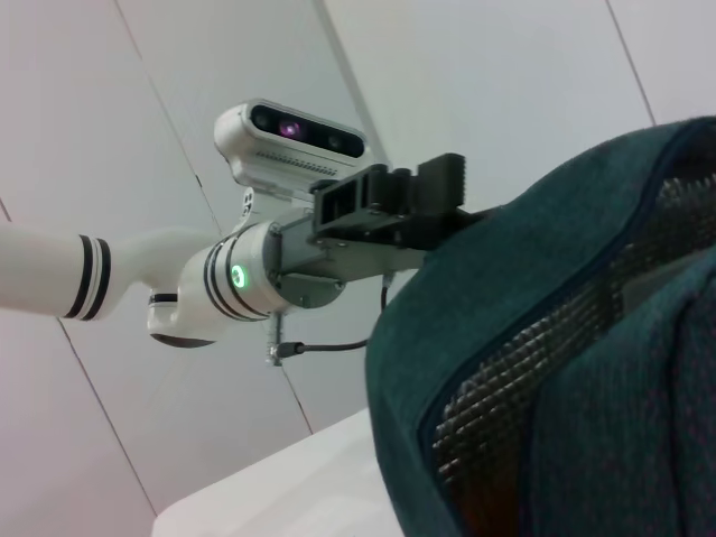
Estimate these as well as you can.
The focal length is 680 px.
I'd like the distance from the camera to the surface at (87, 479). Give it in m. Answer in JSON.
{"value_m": 1.53}
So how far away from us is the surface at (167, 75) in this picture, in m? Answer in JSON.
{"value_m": 1.48}
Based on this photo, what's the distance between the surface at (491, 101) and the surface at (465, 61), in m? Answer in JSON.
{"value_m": 0.07}
